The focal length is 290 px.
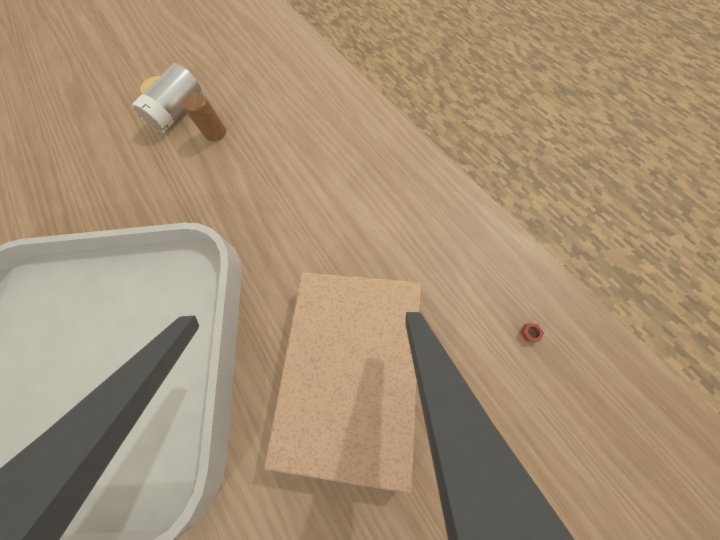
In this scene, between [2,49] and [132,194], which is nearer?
[132,194]

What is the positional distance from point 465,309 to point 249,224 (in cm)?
15.9

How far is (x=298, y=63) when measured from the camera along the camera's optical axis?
0.860ft

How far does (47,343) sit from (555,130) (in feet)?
4.281

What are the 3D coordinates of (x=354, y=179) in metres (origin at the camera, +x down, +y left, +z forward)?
(-0.068, 0.004, 0.214)

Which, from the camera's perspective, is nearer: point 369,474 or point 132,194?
point 369,474

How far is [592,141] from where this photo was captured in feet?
3.167

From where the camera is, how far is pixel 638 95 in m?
1.017

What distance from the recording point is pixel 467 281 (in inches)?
7.13

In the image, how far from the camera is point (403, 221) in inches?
7.84

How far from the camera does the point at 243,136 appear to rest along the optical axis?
0.777 feet

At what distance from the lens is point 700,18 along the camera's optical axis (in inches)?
44.17

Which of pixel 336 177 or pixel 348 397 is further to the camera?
pixel 336 177

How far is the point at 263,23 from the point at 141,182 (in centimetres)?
20.1

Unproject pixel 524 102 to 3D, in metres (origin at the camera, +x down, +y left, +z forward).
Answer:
(-0.610, -0.599, 1.044)

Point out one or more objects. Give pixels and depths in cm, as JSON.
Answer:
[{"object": "tray", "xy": [92, 331], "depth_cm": 18.5}, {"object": "box", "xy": [348, 384], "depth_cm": 14.6}, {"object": "battery", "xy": [166, 97], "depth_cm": 22.9}, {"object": "nut", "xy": [537, 331], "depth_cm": 16.5}, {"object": "cylinder", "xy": [204, 116], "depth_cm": 21.5}]

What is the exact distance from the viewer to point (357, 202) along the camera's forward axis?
207 millimetres

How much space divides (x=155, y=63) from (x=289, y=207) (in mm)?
223
